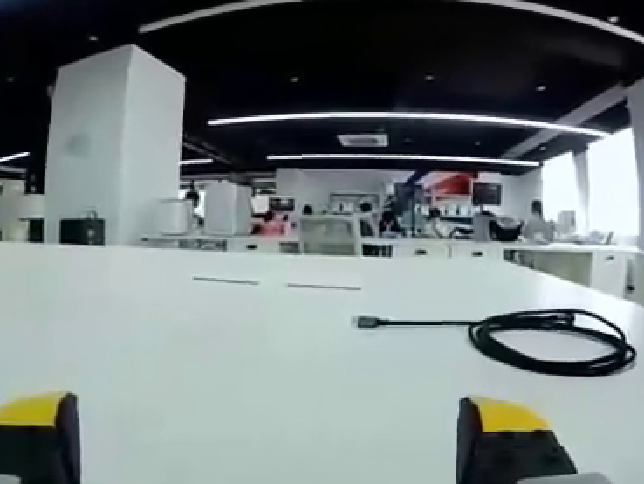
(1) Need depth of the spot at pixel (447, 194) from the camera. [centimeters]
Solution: roughly 594 cm
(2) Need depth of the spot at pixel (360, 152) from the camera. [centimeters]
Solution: roughly 571 cm
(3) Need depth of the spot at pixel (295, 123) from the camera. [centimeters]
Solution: roughly 555 cm
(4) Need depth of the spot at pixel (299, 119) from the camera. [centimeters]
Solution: roughly 549 cm
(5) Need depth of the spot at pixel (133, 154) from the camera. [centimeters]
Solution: roughly 299 cm
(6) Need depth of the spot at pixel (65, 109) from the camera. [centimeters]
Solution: roughly 289 cm
